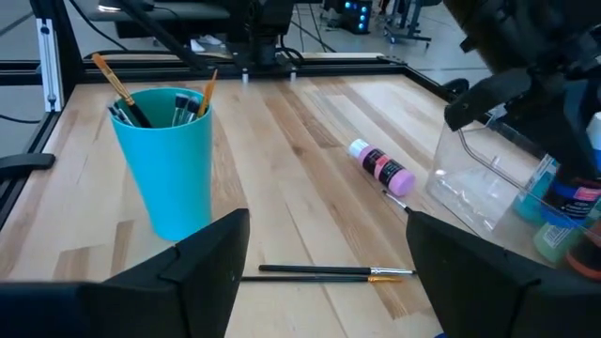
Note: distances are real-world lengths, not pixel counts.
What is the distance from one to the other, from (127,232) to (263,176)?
6.48 inches

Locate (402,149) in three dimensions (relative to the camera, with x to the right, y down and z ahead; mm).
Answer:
(162, -32, 485)

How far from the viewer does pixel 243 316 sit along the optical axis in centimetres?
24.6

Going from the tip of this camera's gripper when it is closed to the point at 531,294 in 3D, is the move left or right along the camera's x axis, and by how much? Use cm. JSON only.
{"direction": "right", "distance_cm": 3.3}

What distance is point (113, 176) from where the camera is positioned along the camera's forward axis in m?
0.364

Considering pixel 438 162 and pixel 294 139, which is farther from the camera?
pixel 294 139

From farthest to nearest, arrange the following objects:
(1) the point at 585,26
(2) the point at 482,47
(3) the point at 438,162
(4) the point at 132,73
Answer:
(4) the point at 132,73, (3) the point at 438,162, (2) the point at 482,47, (1) the point at 585,26

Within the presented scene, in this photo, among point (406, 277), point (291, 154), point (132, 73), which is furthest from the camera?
point (132, 73)

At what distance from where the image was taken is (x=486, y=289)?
6.8 centimetres

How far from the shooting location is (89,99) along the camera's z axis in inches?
20.10

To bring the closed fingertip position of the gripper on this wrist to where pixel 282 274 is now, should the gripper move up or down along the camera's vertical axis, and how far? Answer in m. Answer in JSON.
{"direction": "down", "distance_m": 0.078}

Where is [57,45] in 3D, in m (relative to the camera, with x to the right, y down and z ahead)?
(-0.392, -0.201, 0.488)

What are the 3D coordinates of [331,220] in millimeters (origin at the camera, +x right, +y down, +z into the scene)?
(34, 56, 343)

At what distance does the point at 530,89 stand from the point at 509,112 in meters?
0.022

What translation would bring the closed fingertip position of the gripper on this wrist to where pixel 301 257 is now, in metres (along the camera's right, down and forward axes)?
(-0.009, 0.067, 0.190)

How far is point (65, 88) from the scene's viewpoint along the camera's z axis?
50.2 centimetres

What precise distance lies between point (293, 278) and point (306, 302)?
0.082ft

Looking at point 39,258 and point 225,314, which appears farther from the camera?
point 39,258

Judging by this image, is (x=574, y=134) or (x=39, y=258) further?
(x=39, y=258)

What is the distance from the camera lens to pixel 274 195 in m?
0.367

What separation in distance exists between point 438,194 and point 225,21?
0.778 meters

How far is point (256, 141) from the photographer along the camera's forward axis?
0.460 m

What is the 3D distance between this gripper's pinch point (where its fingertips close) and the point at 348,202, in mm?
267

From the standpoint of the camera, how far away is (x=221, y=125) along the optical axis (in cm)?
48.8

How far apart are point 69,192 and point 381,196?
1.187 feet

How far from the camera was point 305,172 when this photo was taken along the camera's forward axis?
1.344ft

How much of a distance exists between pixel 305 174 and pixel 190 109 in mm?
188
